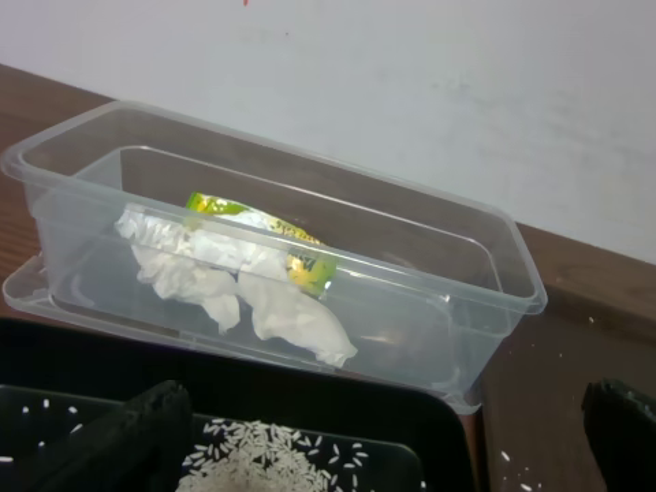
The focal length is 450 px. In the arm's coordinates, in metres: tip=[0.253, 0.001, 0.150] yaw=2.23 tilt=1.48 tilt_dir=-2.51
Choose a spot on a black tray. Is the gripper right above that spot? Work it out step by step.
Black tray: at (19, 364)
Spot straight below the gripper: below the picture
Gap right in the picture ≈ -0.151 m
Gap up in the picture ≈ 0.101 m
Picture right, in the arm's axes = (cos(yaw), sin(yaw)) = (cos(2.23), sin(2.23)) = (-0.612, 0.790)
Picture up, in the arm's axes = (-sin(yaw), cos(yaw)) = (-0.790, -0.612)
Move = gap right · picture right + gap up · picture up = -0.151 · (-0.612, 0.790) + 0.101 · (-0.790, -0.612) = (0.013, -0.181) m
Goal = tip + move = (0.253, 0.001) + (0.013, -0.181) = (0.266, -0.180) m
Distance to move = √(0.013² + (-0.181)²) = 0.181 m
Lined up (within 0.02 m)? 0.181 ≥ 0.02, so no
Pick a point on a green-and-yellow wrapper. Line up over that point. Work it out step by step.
Green-and-yellow wrapper: at (310, 271)
Spot straight below the gripper: below the picture
Gap right in the picture ≈ -0.018 m
Gap up in the picture ≈ 0.153 m
Picture right, in the arm's axes = (cos(yaw), sin(yaw)) = (cos(2.23), sin(2.23)) = (-0.612, 0.790)
Picture up, in the arm's axes = (-sin(yaw), cos(yaw)) = (-0.790, -0.612)
Move = gap right · picture right + gap up · picture up = -0.018 · (-0.612, 0.790) + 0.153 · (-0.790, -0.612) = (-0.110, -0.108) m
Goal = tip + move = (0.253, 0.001) + (-0.110, -0.108) = (0.143, -0.107) m
Distance to move = √((-0.110)² + (-0.108)²) = 0.154 m
Lined up to begin with (within 0.02 m)? 0.154 ≥ 0.02, so no
